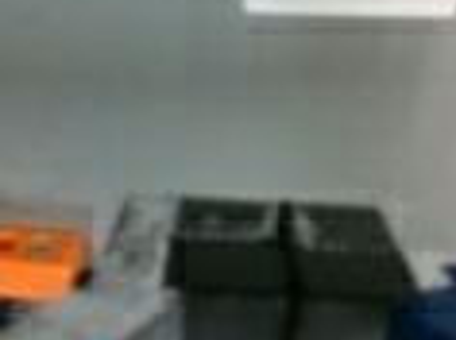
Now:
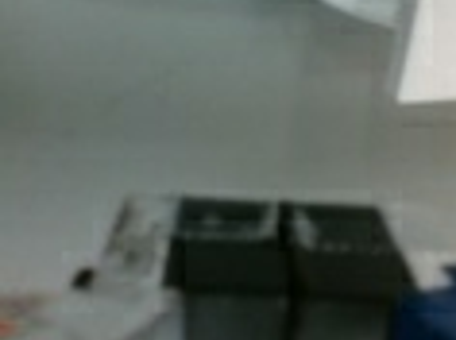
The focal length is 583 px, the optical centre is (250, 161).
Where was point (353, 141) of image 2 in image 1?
[241, 65]
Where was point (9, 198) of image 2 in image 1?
out of view
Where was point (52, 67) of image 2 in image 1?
out of view
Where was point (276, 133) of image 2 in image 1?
[174, 53]
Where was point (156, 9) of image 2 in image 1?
out of view
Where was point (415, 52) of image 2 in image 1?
out of view
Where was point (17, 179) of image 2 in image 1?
out of view
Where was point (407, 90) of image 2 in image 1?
[252, 4]
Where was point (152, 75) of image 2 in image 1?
out of view
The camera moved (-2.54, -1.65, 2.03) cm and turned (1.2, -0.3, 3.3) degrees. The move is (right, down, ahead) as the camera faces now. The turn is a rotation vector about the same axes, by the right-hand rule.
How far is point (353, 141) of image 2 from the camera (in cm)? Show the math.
Same point in image 1: (241, 65)
Lens distortion: small
With the camera's turn undone = (241, 65) rotated by (-1.2, 0.3, -3.3) degrees = (239, 78)
Parallax in x = 239 - 353 = -114 px
Pixels from centre = 239 - 250 = -11 px
Depth = (focal length * move right - pixels from centre * move ahead) / parallax = (583 * (-2.54) - (-11) * 2.03) / (-114) = (-1480.82 - (-22.33)) / (-114) = -1458.49 / (-114) = 12.8 cm
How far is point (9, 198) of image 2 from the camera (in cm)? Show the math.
Same point in image 1: out of view, so can't triangulate
Depth by eye: about 13.5 cm
